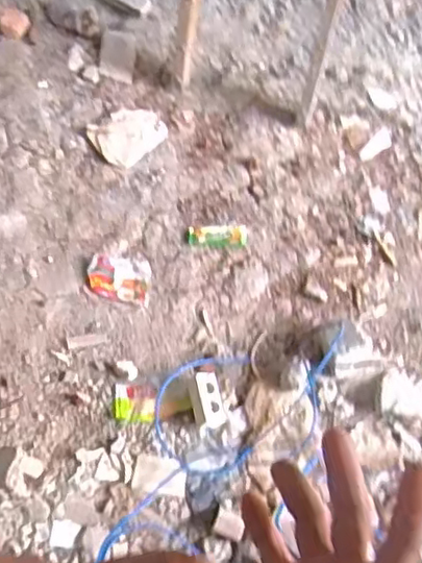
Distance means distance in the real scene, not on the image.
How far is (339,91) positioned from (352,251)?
19.83 inches

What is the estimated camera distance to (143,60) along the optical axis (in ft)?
6.34

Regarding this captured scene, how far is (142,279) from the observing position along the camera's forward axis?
5.210 feet

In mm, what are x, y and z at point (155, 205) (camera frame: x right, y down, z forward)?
(-143, -190, 1684)

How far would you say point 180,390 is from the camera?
1448 mm

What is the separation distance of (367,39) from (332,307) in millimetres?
885

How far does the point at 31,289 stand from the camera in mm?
1531

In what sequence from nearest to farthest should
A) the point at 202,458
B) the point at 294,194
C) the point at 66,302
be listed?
the point at 202,458 → the point at 66,302 → the point at 294,194

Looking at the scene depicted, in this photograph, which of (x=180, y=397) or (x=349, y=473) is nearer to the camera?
(x=349, y=473)

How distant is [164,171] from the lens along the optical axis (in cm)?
173.4

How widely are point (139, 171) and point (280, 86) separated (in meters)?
0.52

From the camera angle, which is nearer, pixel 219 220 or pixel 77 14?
pixel 219 220

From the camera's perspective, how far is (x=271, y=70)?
199.2 cm

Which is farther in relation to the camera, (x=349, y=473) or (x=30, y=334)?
(x=30, y=334)

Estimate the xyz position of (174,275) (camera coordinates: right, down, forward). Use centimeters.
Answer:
(-9.1, -1.2, 160.1)

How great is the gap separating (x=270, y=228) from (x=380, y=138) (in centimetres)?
42.1

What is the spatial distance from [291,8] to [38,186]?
0.97 meters

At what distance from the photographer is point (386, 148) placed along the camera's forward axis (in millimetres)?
1833

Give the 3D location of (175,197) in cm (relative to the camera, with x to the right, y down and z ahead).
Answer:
(-9.4, -21.2, 170.2)

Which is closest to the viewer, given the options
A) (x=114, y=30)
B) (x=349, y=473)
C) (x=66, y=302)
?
(x=349, y=473)

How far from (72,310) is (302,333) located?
21.48 inches

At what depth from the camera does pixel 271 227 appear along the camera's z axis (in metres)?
1.69

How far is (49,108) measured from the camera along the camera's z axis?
177.7 centimetres
